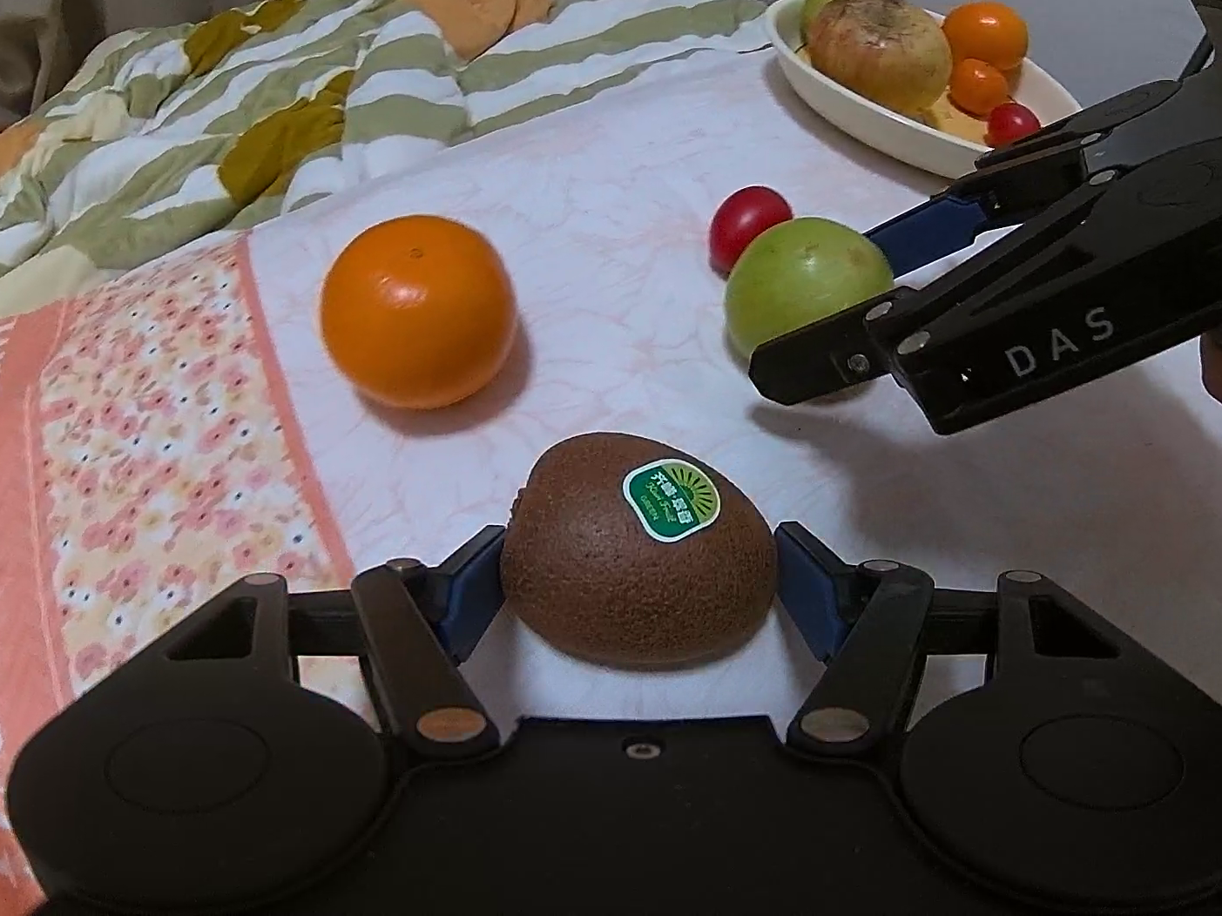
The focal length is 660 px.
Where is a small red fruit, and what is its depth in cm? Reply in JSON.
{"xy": [752, 210], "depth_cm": 21.8}
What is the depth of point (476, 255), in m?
0.18
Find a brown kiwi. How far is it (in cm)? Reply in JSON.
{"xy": [617, 596], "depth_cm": 12.4}
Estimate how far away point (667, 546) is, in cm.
12.6
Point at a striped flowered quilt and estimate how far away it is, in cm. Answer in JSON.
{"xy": [186, 131], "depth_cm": 59.7}
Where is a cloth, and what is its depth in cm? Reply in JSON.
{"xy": [152, 438], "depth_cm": 17.6}
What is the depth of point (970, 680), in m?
0.15
